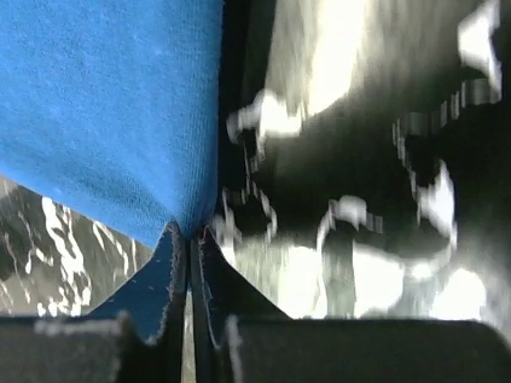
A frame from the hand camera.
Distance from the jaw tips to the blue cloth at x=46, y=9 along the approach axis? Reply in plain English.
Approx. 4.7 centimeters.
